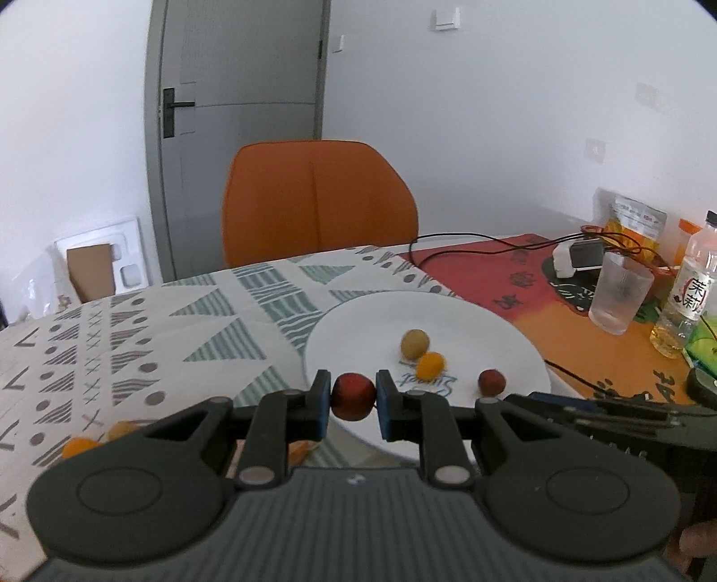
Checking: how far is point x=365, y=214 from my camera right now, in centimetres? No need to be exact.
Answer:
79 centimetres.
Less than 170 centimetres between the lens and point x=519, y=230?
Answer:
Yes.
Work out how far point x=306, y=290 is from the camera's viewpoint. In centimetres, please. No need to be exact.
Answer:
40 centimetres.
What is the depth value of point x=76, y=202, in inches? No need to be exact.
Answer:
42 inches.
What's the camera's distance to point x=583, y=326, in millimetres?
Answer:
392 millimetres.
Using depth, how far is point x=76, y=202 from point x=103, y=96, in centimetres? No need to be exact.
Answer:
49 centimetres.
